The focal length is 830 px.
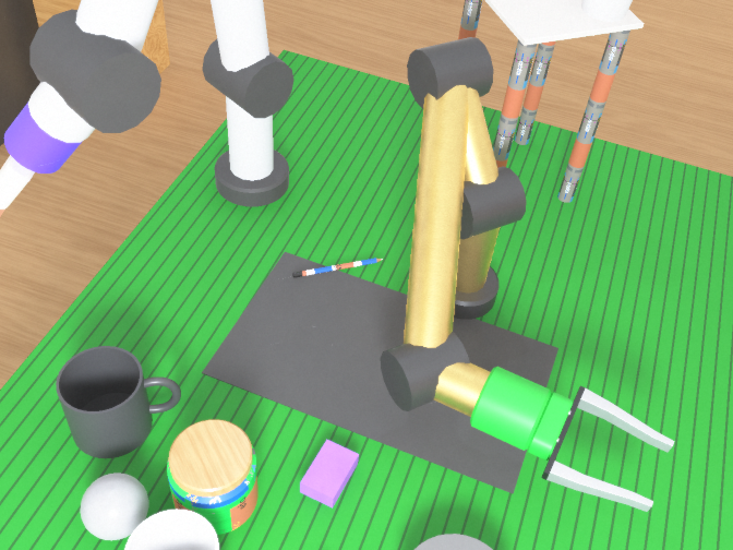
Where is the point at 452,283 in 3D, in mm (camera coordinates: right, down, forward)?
(96, 9, 929)

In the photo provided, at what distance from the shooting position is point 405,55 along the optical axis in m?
2.72

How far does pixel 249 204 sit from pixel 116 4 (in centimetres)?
47.4

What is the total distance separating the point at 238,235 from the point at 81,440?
0.38 meters

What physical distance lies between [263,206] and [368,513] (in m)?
0.51

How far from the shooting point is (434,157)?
3.099 ft

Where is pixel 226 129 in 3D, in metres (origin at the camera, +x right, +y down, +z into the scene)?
(-0.225, -0.234, 1.343)

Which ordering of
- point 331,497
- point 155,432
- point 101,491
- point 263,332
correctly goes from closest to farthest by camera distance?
point 101,491, point 331,497, point 155,432, point 263,332

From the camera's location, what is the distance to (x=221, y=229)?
118.9cm

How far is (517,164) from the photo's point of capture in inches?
52.69

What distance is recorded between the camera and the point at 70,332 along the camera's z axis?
1.05 metres

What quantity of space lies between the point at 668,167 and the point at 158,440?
92.1 cm

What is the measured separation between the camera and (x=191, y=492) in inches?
32.33

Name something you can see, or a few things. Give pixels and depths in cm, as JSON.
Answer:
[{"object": "ball", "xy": [113, 506], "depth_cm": 83.1}, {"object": "pencil", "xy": [335, 267], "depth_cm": 114.4}, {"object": "mug", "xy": [104, 390], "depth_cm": 98.0}, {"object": "jar", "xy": [214, 474], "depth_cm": 82.6}]

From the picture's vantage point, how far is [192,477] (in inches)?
32.36

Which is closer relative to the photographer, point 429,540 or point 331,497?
point 429,540

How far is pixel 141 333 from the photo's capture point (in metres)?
1.06

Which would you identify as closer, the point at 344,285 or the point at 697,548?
the point at 697,548
